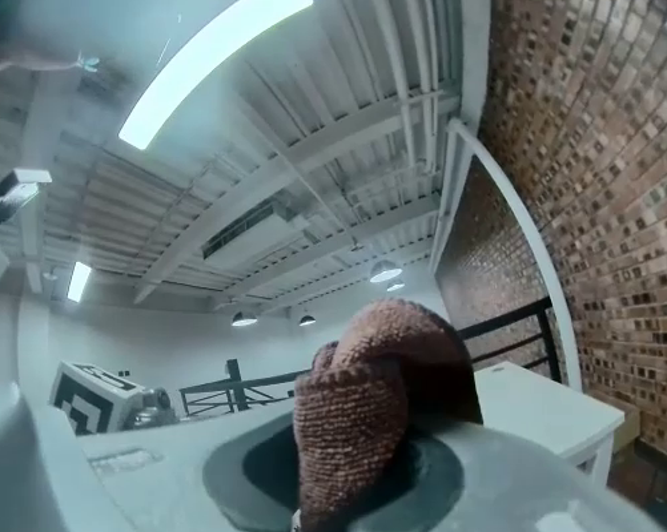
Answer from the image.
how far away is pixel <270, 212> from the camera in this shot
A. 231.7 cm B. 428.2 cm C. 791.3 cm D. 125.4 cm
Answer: A. 231.7 cm
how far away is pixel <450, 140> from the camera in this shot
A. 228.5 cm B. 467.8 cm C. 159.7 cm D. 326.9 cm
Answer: C. 159.7 cm
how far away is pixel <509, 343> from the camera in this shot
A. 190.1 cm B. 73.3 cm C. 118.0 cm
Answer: A. 190.1 cm
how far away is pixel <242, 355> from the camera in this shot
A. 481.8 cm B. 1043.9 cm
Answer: A. 481.8 cm
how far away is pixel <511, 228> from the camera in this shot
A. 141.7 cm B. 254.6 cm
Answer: A. 141.7 cm
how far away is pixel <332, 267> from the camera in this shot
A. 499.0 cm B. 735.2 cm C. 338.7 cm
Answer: A. 499.0 cm
